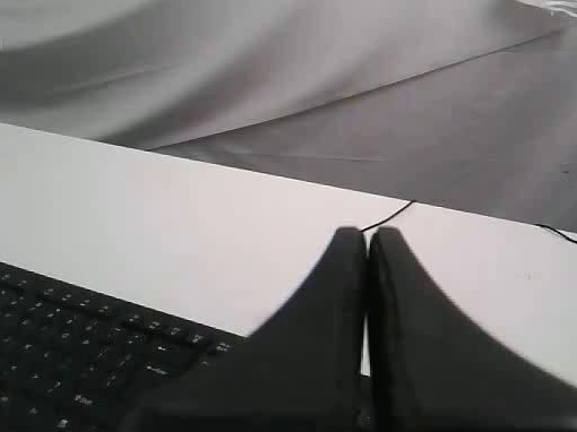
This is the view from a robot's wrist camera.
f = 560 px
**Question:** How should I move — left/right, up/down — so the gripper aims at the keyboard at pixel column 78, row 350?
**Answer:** 7.8 inches to the left; 8.0 inches down

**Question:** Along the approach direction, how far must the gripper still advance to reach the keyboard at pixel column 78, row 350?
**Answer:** ~8.7 inches

